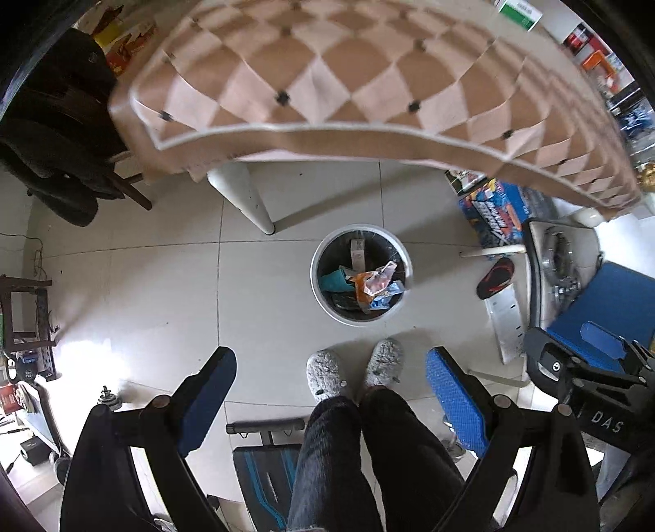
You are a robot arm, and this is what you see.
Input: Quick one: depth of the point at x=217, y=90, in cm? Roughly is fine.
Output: Roughly 13 cm.
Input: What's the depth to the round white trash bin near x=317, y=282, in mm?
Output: That's 528 mm.
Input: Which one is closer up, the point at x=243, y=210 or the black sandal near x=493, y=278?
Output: That would be the point at x=243, y=210.
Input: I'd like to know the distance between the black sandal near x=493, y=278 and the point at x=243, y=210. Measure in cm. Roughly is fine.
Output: 86 cm or so.
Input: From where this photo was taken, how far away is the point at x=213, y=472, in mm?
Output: 701 mm.
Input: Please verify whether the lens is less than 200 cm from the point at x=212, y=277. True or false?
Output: True
